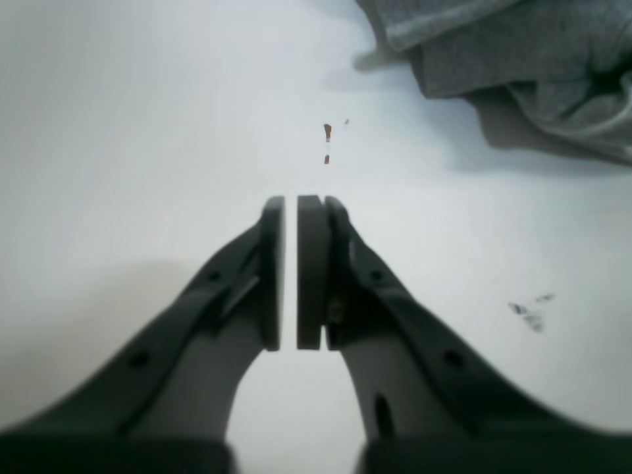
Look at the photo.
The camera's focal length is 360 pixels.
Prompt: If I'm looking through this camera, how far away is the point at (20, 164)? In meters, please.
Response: 0.21 meters

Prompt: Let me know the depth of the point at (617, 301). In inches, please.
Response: 6 inches

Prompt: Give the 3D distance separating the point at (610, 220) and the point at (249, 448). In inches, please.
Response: 7 inches

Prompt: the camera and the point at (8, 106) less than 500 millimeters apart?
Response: yep

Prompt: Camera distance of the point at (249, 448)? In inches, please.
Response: 6 inches

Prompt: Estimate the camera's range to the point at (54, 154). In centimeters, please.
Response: 21 centimeters

